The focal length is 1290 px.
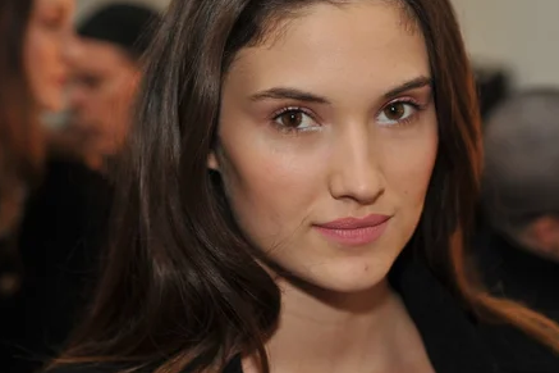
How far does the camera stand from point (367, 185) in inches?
60.1

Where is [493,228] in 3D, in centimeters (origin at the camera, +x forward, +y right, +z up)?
(258, 43, -8)

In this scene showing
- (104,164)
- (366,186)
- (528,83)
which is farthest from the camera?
(528,83)

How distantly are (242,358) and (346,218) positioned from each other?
10.0 inches

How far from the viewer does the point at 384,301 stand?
1.80 meters

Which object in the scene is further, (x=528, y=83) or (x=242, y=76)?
(x=528, y=83)

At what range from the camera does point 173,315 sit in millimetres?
1661

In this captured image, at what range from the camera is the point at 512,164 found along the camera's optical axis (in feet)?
8.52

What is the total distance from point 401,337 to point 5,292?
3.46ft

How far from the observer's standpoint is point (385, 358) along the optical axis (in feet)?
5.82

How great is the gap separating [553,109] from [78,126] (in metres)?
1.40

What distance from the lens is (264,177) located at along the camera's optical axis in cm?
157

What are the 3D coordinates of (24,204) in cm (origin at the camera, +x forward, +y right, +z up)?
(258, -51, -4)

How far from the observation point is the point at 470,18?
13.4 ft

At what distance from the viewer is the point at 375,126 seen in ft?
5.15

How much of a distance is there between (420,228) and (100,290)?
1.52ft

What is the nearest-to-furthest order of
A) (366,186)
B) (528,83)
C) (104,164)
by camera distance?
(366,186), (104,164), (528,83)

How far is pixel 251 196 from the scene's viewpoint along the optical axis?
160 cm

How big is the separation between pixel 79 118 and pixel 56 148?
0.78 metres

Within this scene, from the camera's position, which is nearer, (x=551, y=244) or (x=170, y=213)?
(x=170, y=213)

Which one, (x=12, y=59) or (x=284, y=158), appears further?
(x=12, y=59)

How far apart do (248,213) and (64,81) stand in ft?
5.67

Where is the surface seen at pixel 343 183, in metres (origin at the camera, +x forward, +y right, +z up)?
(1.53, 0.08, 0.00)
